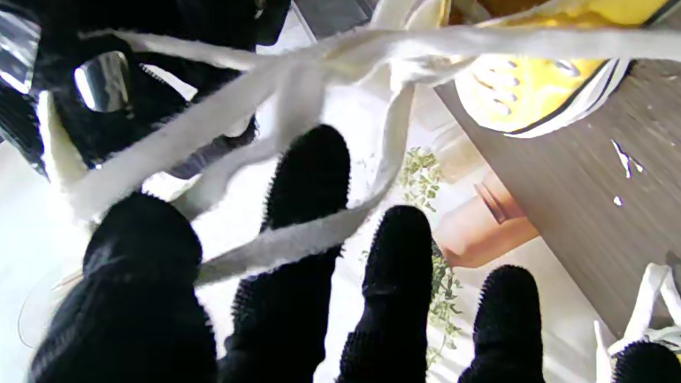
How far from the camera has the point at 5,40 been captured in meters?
0.095

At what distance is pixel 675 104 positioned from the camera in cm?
16.9

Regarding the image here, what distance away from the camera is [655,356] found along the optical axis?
0.341 ft

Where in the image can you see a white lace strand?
(302, 90)

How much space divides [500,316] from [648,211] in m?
0.162

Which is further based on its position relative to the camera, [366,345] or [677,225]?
[677,225]

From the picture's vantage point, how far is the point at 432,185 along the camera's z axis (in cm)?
60.7

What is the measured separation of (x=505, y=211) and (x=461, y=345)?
6.16 inches

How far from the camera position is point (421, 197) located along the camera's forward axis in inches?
23.89

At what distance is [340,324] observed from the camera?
58.3cm

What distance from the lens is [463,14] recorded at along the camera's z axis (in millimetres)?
127

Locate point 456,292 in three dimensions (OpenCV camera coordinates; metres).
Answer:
(0.130, 0.112, 0.536)

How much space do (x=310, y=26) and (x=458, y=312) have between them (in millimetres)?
536

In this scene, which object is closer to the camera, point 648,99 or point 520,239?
point 648,99

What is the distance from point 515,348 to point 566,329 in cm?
40.8

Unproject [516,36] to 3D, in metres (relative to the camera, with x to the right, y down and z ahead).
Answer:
(0.040, -0.035, 0.108)

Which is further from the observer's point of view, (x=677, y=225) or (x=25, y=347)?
(x=25, y=347)

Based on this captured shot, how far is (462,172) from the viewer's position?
59.6 centimetres
